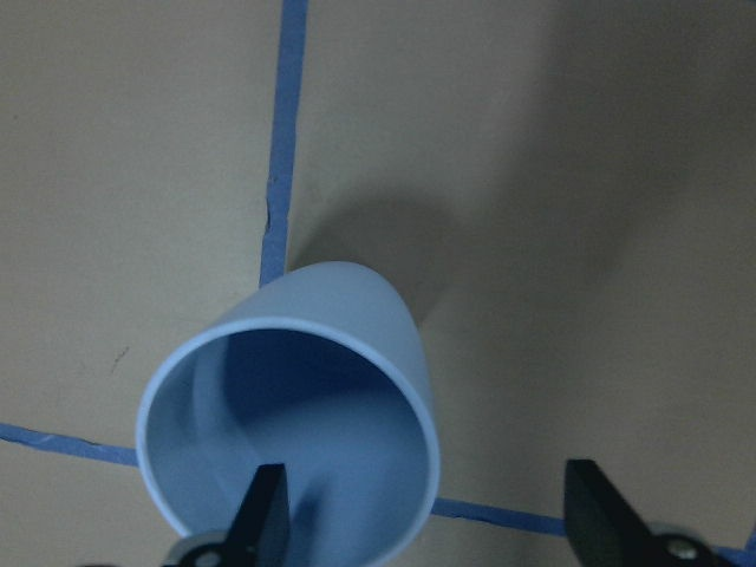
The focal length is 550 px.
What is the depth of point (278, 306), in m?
0.149
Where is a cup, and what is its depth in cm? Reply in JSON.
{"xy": [344, 320], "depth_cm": 14.5}
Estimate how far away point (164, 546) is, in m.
0.282
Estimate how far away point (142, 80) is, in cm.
21.7
